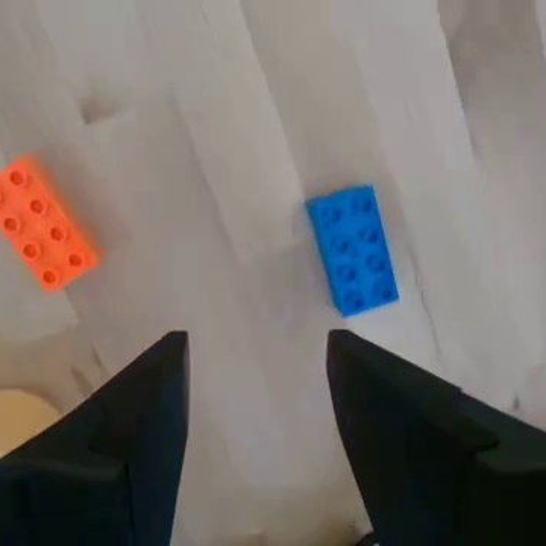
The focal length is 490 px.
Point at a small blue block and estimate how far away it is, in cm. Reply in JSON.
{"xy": [346, 217], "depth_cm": 25.1}
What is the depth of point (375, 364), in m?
0.086
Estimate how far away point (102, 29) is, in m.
0.243
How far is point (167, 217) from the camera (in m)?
0.267
